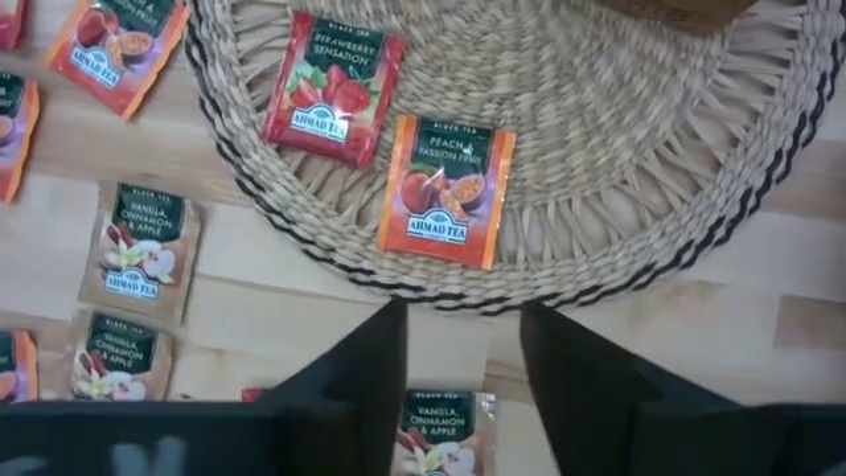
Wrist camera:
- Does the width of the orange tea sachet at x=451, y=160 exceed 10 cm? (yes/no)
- no
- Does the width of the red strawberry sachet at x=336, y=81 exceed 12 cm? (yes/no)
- no
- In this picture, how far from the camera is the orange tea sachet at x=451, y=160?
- about 23.6 cm
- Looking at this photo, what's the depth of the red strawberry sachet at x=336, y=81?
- about 23.6 cm
